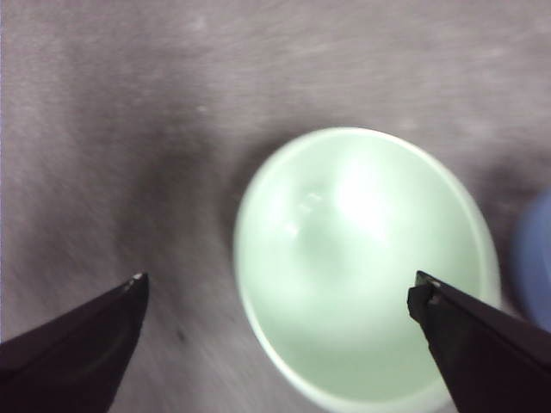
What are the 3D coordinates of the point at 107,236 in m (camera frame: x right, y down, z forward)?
(-0.097, 0.016, 0.219)

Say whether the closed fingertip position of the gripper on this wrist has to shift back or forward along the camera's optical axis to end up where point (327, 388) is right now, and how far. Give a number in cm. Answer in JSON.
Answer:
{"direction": "forward", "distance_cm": 4.0}

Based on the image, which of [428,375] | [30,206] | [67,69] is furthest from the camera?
[67,69]

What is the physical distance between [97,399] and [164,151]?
164 millimetres

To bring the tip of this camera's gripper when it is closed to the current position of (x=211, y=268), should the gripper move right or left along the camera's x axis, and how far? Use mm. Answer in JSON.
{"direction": "left", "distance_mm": 41}

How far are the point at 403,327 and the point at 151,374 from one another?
0.141m

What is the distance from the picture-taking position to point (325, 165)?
0.227m

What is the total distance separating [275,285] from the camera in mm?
226

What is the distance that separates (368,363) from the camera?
20.5cm

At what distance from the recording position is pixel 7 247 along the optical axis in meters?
0.205

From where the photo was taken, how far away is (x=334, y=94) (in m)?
0.286

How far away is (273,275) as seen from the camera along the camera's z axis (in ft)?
0.748

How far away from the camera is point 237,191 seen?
9.71 inches

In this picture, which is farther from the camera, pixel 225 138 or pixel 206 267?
pixel 225 138

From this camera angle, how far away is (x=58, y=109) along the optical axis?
0.230 metres

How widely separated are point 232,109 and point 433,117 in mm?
156

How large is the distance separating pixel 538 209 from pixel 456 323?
0.190 m

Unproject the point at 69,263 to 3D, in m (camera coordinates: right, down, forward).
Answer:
(-0.114, 0.030, 0.210)

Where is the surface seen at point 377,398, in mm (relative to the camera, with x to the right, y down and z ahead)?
(43, 87, 178)

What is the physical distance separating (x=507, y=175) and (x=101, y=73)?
301mm

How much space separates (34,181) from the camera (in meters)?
0.217

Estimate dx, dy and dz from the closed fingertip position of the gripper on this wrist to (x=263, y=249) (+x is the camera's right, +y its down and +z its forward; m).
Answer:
(-0.011, -0.003, 0.091)

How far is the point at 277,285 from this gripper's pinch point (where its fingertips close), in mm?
97

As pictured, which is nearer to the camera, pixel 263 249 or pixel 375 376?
pixel 375 376

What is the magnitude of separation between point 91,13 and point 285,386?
261 millimetres

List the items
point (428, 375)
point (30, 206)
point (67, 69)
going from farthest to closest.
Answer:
point (67, 69) > point (30, 206) > point (428, 375)

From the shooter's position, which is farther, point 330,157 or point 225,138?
point 225,138
